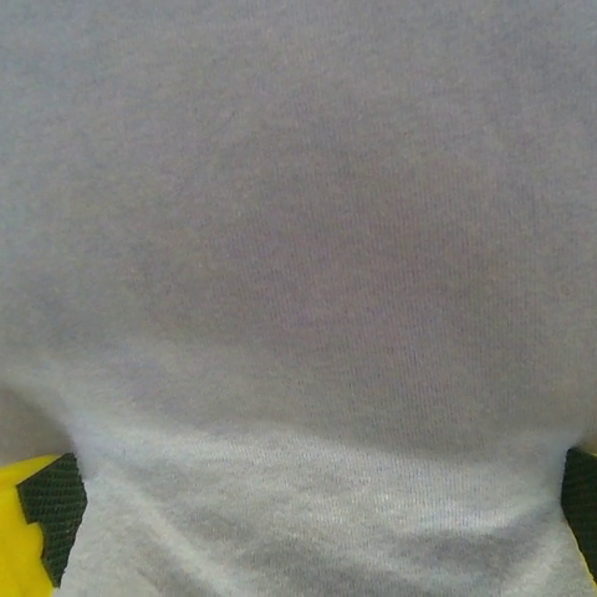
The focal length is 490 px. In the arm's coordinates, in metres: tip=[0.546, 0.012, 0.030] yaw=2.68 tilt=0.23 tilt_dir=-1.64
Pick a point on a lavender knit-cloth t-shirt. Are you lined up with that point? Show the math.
Lavender knit-cloth t-shirt: pixel (311, 249)
Spot straight below the gripper: (322, 460)
Gap right in the picture ≈ 0.000 m
Gap up in the picture ≈ 0.043 m
Picture right, in the arm's axes = (cos(yaw), sin(yaw)) = (cos(2.68), sin(2.68)) = (-0.895, 0.445)
Picture up, in the arm's axes = (-sin(yaw), cos(yaw)) = (-0.445, -0.895)
Move = gap right × picture right + gap up × picture up = 0.000 × (-0.895, 0.445) + 0.043 × (-0.445, -0.895) = (-0.019, -0.038) m
Target = tip + move = (0.546, 0.012) + (-0.019, -0.038) = (0.527, -0.026) m
Distance to move = √((-0.019)² + (-0.038)²) = 0.042 m
Lined up (within 0.02 m)? 0.042 ≥ 0.02, so no
